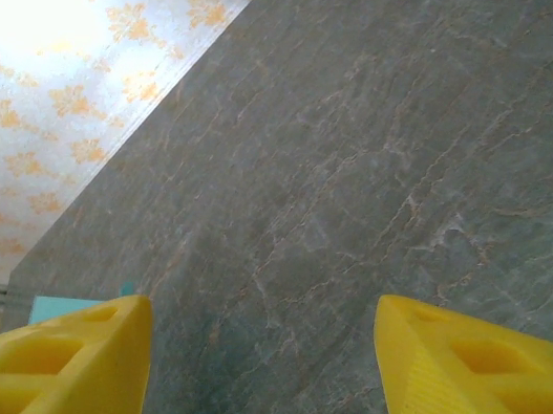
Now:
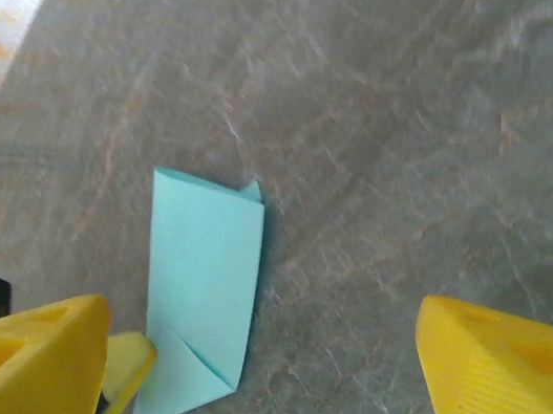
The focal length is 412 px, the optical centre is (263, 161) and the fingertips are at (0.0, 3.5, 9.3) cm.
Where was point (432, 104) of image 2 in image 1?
[398, 276]
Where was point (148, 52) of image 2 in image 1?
[194, 222]
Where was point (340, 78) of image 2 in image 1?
[338, 254]
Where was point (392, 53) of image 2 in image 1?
[371, 241]
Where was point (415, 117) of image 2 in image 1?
[387, 285]
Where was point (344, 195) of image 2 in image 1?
[342, 339]
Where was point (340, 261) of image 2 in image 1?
[340, 391]
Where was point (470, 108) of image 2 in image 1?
[419, 280]
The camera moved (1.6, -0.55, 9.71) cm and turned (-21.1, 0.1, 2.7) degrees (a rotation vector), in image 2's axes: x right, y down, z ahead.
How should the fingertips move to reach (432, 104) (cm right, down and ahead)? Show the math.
In image 1: (398, 276)
Lens distortion: small
With the camera's turn undone = (398, 276) rotated by (21.1, -0.1, -2.7) degrees = (395, 115)
Disparity in x = 395 - 432 = -37 px
Pixels from centre = 395 - 263 = 132 px
Depth = (focal length * move right - pixels from centre * move ahead) / disparity = (412 * 1.6 - 132 * 9.71) / (-37) = (659.2 - 1281.72) / (-37) = -622.52 / (-37) = 16.8 cm
Right of the camera = (x - centre x) * depth / focal length = (432 - 263) * 16.8 / 412 = 6.9 cm
Down from the camera = (y - centre y) * depth / focal length = (104 - 161) * 16.8 / 412 = -2.3 cm
Offset = (right, down, depth) - fingertips = (6.9, -2.3, 16.8) - (0.0, 3.5, 9.3) = (6.9, -5.8, 7.5) cm
Is that point where the fingertips would close? no
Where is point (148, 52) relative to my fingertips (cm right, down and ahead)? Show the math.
In image 1: (194, 222)
Lens distortion: small
With the camera's turn undone = (194, 222) rotated by (21.1, -0.1, -2.7) degrees = (192, 72)
Disparity in x = 192 - 148 = 44 px
Pixels from centre = 192 - 263 = -71 px
Depth = (focal length * move right - pixels from centre * move ahead) / disparity = (412 * 1.6 - (-71) * 9.71) / 44 = (659.2 - (-689.41)) / 44 = 1348.61 / 44 = 30.7 cm
Right of the camera = (x - centre x) * depth / focal length = (148 - 263) * 30.7 / 412 = -8.6 cm
Down from the camera = (y - centre y) * depth / focal length = (52 - 161) * 30.7 / 412 = -8.1 cm
Offset = (right, down, depth) - fingertips = (-8.6, -8.1, 30.7) - (0.0, 3.5, 9.3) = (-8.6, -11.6, 21.4) cm
Is that point where the fingertips would close? no
